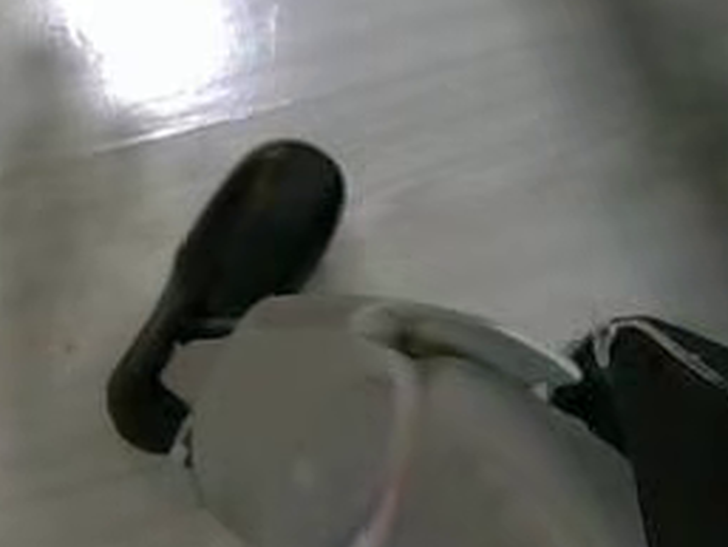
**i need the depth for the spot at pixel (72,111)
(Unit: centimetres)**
58.8 centimetres

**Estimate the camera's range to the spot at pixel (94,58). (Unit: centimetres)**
57.8 centimetres

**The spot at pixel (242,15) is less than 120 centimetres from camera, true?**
yes

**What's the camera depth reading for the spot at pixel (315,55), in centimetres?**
61.1 centimetres

